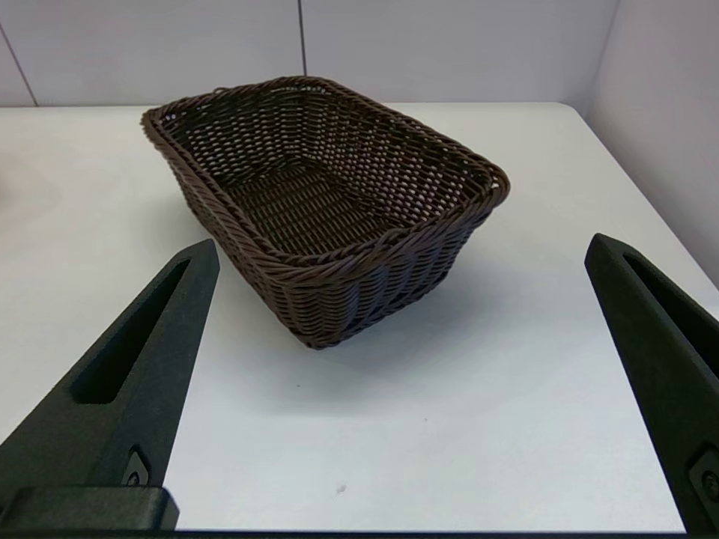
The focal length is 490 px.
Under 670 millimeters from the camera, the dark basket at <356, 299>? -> Yes.
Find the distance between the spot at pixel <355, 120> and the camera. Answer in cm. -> Approximately 47.1 centimeters.
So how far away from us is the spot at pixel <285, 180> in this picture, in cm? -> Looks like 52.6 centimeters.
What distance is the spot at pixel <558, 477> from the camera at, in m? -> It's roughly 0.278 meters from the lens.
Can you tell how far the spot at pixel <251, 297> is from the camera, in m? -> Maybe 0.404 meters.
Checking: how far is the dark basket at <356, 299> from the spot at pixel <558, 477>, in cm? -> About 16.2 centimeters.
